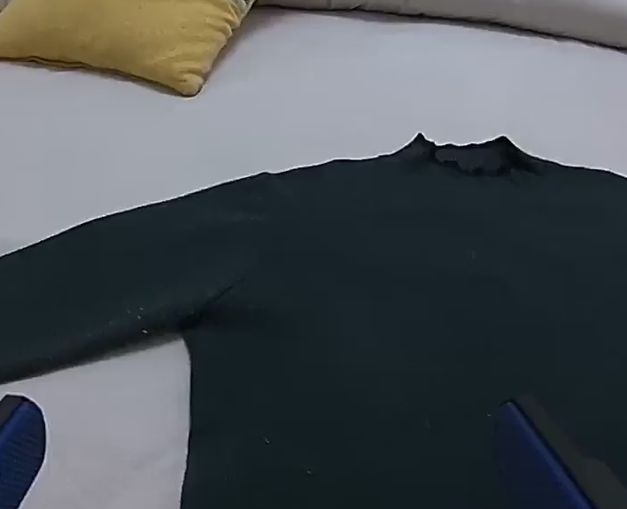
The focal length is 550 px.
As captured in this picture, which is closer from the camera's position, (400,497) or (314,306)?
(400,497)

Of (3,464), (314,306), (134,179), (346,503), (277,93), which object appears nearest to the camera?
(3,464)

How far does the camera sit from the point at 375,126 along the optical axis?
568 mm

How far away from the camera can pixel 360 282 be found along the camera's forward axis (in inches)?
14.63

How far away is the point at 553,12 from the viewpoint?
82.0 cm

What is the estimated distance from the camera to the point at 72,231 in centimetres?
38.9

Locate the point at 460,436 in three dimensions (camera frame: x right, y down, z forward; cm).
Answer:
(8.3, 10.2, 28.4)

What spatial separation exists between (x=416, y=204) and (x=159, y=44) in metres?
0.383

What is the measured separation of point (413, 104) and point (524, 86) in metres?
0.194

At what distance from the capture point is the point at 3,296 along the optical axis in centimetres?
33.1

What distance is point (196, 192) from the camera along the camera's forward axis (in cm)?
44.2

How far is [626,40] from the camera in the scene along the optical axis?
0.834 metres

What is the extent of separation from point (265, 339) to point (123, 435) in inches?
4.08

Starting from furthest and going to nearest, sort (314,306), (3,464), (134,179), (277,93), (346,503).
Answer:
(277,93) → (134,179) → (314,306) → (346,503) → (3,464)

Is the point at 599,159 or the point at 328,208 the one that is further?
the point at 599,159

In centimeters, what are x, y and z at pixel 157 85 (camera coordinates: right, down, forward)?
(-19.1, -20.9, 62.4)

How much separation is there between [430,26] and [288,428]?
0.759 metres

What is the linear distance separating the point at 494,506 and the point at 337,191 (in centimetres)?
28.2

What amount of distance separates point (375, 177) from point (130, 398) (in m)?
0.281

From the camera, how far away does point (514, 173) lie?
49.8cm

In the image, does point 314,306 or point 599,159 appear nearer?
point 314,306

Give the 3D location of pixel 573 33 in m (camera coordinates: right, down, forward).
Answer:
(0.484, -0.395, 0.849)

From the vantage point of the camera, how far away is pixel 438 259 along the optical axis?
15.56 inches
